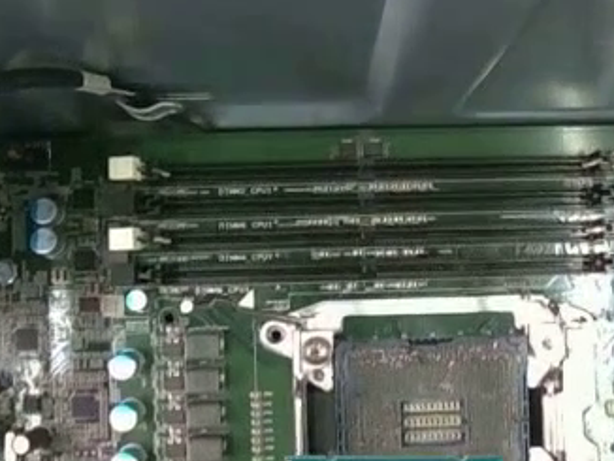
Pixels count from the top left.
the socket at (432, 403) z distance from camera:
22 cm.
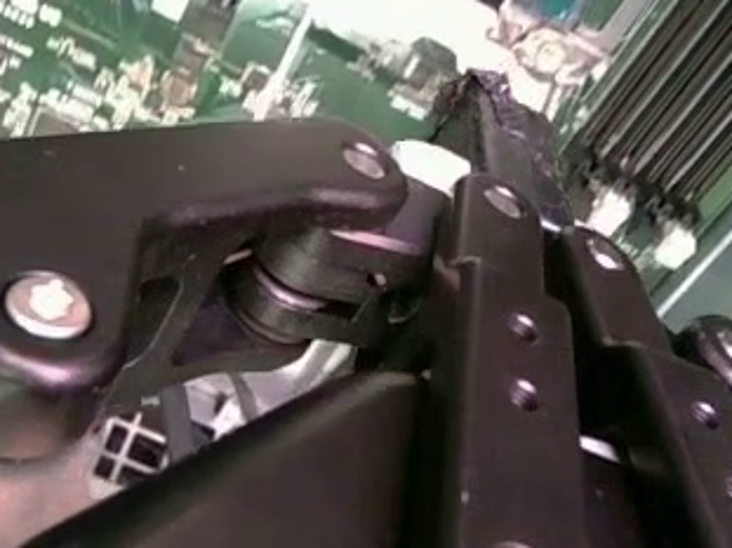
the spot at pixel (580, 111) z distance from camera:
23 cm.
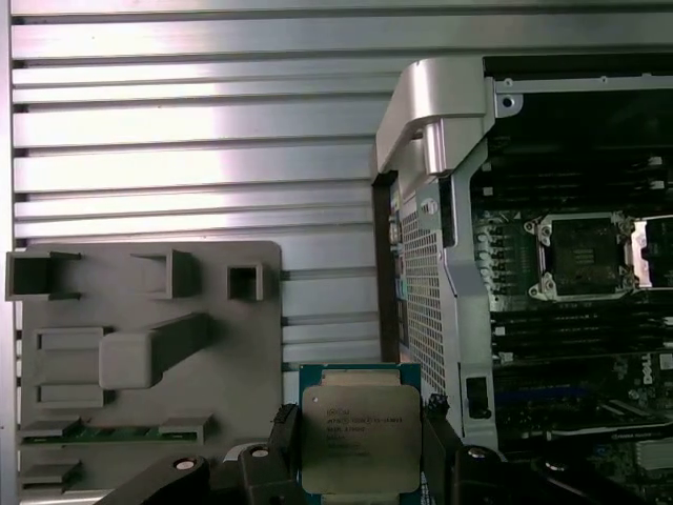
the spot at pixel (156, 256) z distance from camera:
33 cm.
